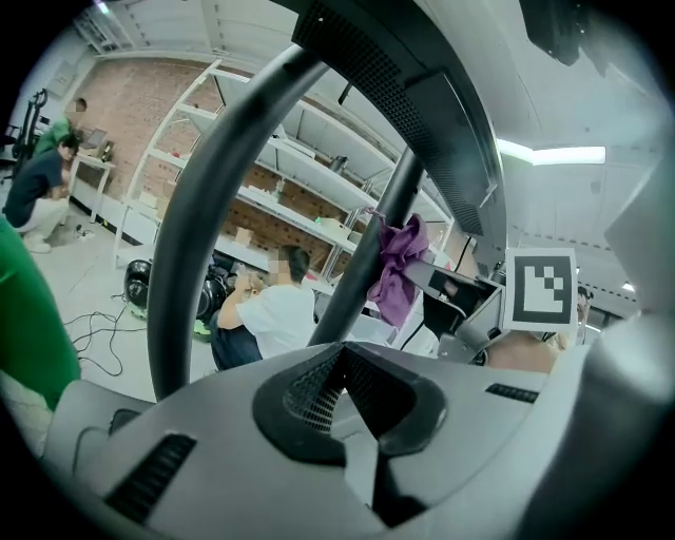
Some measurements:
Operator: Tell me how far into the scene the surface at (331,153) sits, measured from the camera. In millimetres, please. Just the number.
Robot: 1495
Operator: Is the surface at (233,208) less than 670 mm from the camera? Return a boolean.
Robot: False
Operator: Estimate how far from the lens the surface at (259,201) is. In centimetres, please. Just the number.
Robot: 97.2
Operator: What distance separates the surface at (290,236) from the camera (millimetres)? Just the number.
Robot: 1702
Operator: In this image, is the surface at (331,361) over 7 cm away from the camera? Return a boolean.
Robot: True
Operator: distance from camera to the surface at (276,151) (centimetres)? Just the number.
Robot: 103.8
